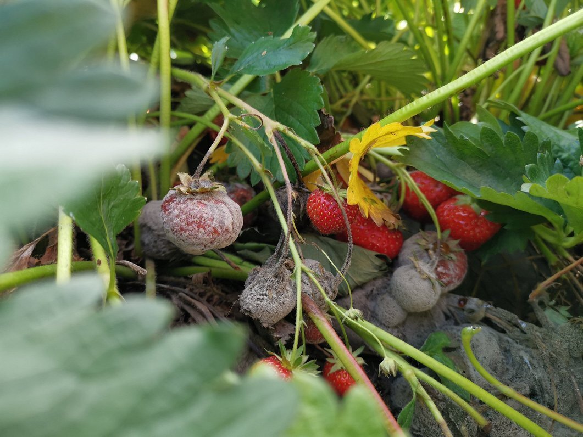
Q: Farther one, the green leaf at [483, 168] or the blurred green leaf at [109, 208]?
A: The green leaf.
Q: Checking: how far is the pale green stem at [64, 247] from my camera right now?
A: 0.275 m.
